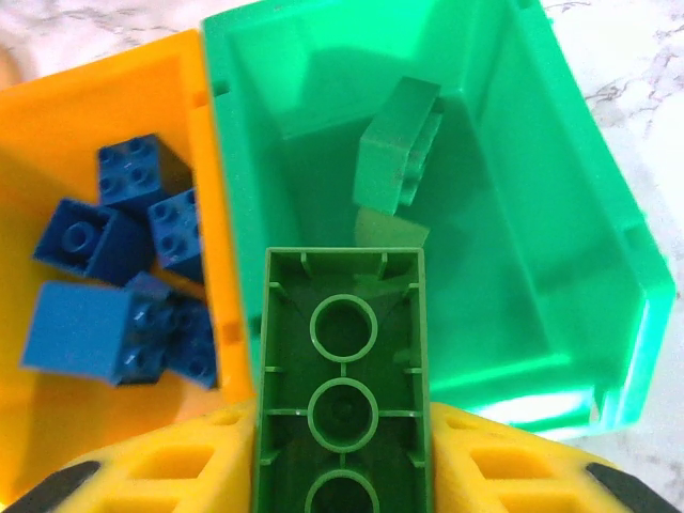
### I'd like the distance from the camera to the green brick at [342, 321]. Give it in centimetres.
9 cm.

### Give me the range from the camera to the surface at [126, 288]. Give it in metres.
The camera is 0.19 m from the surface at [126, 288].

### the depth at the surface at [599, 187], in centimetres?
The camera is 13 cm from the surface at [599, 187].

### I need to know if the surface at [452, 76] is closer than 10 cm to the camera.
No.

